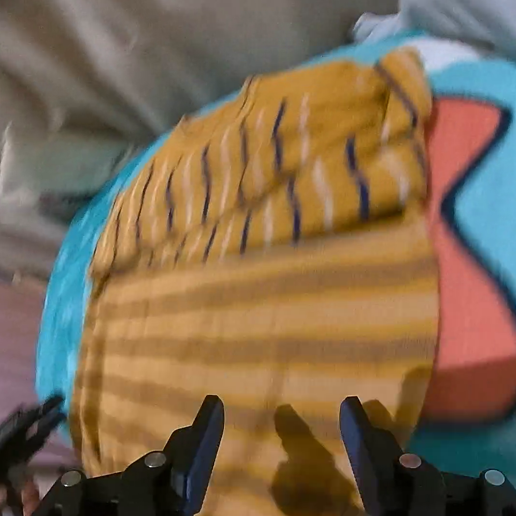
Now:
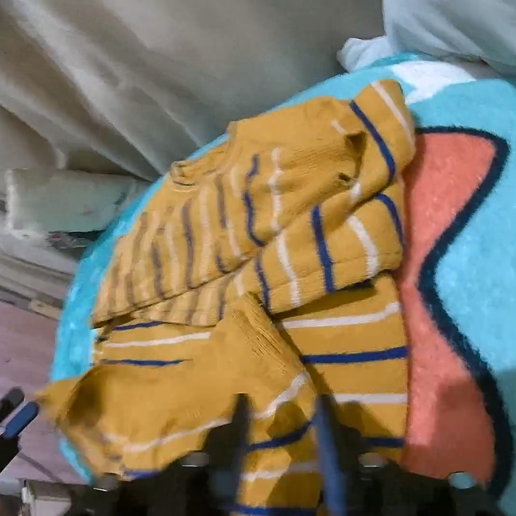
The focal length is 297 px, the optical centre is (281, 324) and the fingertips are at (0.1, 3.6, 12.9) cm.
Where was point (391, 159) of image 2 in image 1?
[413, 110]
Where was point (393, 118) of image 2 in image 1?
[414, 78]
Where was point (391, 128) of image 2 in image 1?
[413, 86]
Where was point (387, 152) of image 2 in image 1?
[410, 105]
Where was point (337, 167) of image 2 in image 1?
[365, 111]
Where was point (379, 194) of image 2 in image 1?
[405, 136]
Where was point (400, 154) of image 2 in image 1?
[420, 108]
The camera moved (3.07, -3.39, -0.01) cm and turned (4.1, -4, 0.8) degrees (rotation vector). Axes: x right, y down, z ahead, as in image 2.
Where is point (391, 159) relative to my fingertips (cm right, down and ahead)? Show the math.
In image 1: (413, 110)
Lens distortion: too large to triangulate
Depth ≈ 14.5 cm
Right of the camera ≈ 6.4 cm
Down from the camera ≈ -9.6 cm
From the fingertips = (right, down, depth) - fingertips = (6.4, -9.6, 14.5) - (0.1, 3.6, 12.9) = (6.3, -13.2, 1.6) cm
Between the fingers? no
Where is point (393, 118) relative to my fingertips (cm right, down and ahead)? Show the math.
In image 1: (414, 78)
Lens distortion: too large to triangulate
Depth ≈ 14.2 cm
Right of the camera ≈ 6.9 cm
Down from the camera ≈ -12.8 cm
From the fingertips = (right, down, depth) - fingertips = (6.9, -12.8, 14.2) - (0.1, 3.6, 12.9) = (6.8, -16.4, 1.3) cm
Between the fingers? no
